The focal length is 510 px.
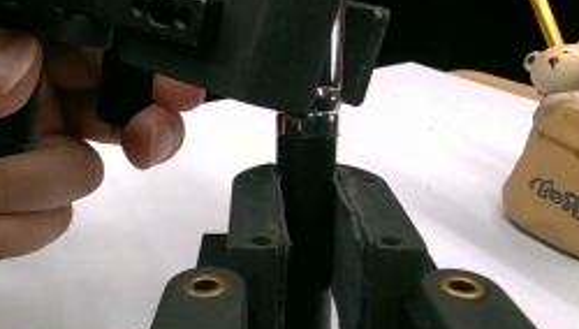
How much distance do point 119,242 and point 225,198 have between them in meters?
0.075

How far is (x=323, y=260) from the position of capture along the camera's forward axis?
9.2 cm

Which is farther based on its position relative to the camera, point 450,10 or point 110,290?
point 450,10

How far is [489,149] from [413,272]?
13.72 inches

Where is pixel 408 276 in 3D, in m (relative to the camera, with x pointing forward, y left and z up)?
(0.074, -0.017, -0.016)

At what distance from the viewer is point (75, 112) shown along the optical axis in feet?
0.572

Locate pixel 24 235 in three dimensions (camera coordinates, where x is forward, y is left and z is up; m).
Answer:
(0.158, 0.086, -0.023)

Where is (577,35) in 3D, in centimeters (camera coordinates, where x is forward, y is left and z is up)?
(130.8, -71.7, 31.9)

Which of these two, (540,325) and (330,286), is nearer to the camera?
(330,286)

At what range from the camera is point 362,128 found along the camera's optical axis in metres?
0.431

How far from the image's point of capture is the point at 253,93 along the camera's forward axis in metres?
0.094

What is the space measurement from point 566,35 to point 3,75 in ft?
4.688

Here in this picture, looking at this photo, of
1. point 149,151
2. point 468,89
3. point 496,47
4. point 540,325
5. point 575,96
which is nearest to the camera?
point 149,151

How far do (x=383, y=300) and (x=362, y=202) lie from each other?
1.7 cm

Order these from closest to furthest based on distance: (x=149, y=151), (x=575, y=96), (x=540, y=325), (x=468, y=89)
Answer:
1. (x=149, y=151)
2. (x=540, y=325)
3. (x=575, y=96)
4. (x=468, y=89)

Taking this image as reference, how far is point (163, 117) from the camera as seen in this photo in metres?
0.157

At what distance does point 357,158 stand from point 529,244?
0.136 m

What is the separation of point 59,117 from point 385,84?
0.413 m

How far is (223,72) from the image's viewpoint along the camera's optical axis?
0.095 m

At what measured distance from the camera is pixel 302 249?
0.090m

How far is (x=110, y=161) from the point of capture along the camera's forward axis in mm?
370

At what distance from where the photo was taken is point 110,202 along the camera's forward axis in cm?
31.5

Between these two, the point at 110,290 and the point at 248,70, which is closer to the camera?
the point at 248,70
